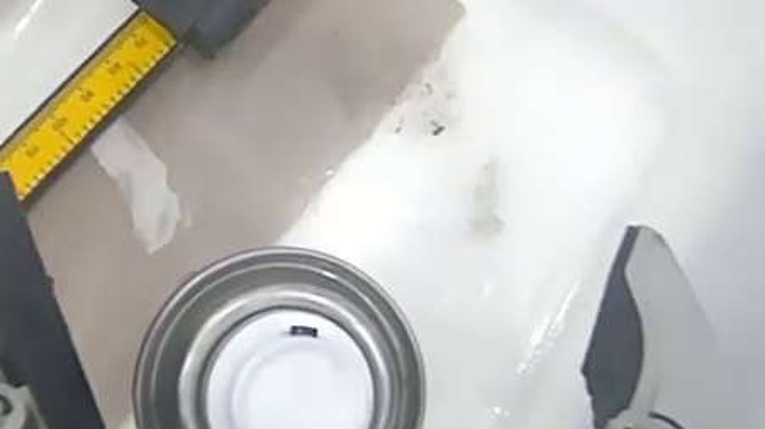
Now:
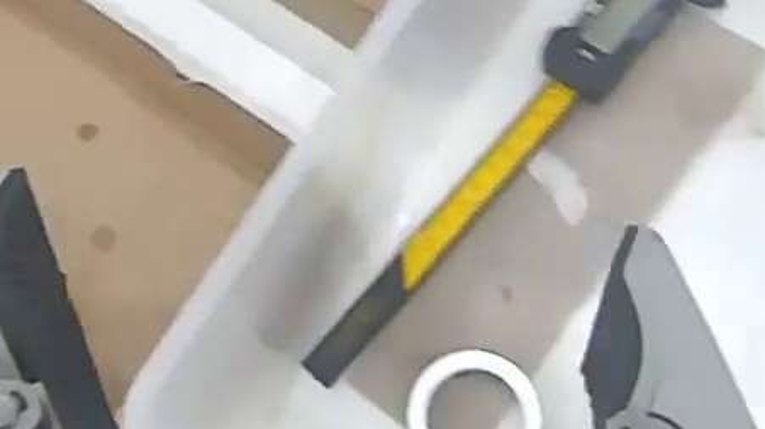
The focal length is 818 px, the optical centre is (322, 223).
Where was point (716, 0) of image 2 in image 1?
out of view
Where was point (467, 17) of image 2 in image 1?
out of view
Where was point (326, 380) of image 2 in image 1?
out of view
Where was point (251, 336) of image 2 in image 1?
out of view
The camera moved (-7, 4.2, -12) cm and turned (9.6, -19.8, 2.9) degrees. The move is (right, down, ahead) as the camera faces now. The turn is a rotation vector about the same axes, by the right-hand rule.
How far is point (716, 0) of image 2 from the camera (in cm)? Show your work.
Match in image 1: out of view, so can't triangulate
Estimated depth ~ 34.0 cm
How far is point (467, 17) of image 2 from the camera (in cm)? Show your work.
Match in image 1: out of view, so can't triangulate
Estimated depth ~ 33.5 cm
